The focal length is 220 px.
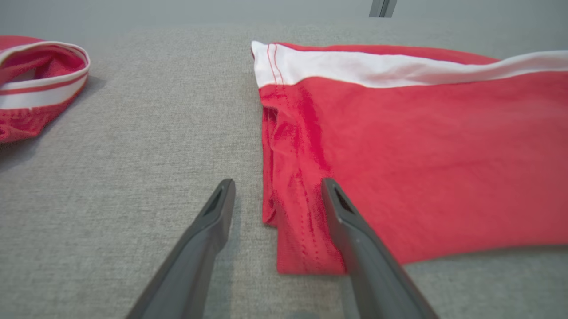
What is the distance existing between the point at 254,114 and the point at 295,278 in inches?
4.13

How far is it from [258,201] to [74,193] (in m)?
0.103

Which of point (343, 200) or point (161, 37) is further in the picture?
point (161, 37)

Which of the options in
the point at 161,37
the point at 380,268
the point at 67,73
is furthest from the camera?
the point at 161,37

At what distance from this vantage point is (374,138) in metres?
0.129

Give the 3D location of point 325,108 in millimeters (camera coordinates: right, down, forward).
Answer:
(26, -38, 136)

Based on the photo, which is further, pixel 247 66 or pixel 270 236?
pixel 247 66

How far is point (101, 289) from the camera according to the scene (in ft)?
0.297

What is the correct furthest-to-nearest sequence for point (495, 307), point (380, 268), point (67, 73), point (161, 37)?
point (161, 37)
point (67, 73)
point (495, 307)
point (380, 268)

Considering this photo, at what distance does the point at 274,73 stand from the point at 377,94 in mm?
73

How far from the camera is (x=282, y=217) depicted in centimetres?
10.0

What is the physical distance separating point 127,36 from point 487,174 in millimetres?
363

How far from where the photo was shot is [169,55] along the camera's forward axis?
208mm

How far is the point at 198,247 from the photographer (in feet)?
0.229

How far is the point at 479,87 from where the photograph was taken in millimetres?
155

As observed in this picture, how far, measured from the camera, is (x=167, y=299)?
0.056m

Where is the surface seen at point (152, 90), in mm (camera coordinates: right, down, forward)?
(-104, -62, 169)

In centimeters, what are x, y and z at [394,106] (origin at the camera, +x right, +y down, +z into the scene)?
(7.4, -4.3, 14.5)

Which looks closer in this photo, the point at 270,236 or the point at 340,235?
the point at 340,235

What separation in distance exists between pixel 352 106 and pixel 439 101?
65 mm

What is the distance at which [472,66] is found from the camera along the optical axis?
157 mm

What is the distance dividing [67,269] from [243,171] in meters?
0.094

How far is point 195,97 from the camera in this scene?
0.532ft
